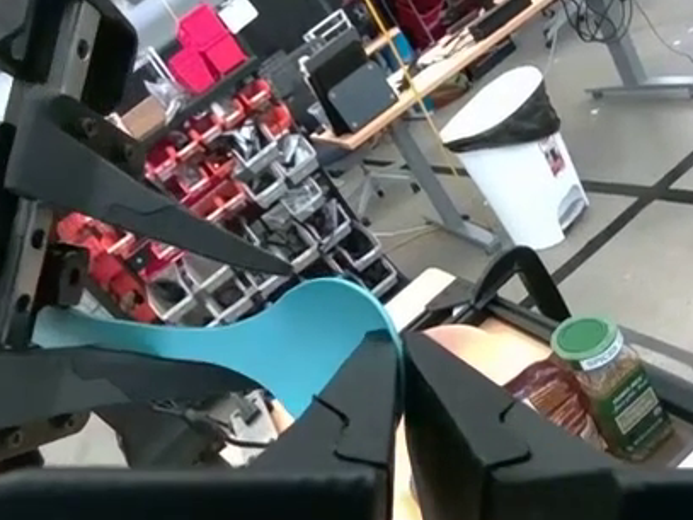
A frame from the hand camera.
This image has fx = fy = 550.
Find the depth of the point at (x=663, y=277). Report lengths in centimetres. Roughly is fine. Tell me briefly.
The range from the camera to the point at (x=663, y=277) is 166 centimetres.

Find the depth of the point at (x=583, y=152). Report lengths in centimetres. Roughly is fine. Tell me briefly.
The range from the camera to the point at (x=583, y=152) is 248 centimetres.

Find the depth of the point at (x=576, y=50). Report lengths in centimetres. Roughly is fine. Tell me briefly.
The range from the camera to the point at (x=576, y=50) is 338 centimetres.

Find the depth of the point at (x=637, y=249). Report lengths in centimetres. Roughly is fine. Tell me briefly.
The range from the camera to the point at (x=637, y=249) is 181 centimetres.

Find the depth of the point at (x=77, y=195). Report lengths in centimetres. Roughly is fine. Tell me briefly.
The range from the camera to the point at (x=77, y=195) is 16 centimetres.

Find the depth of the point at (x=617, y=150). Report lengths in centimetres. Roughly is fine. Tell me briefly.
The range from the camera to the point at (x=617, y=150) is 234 centimetres.

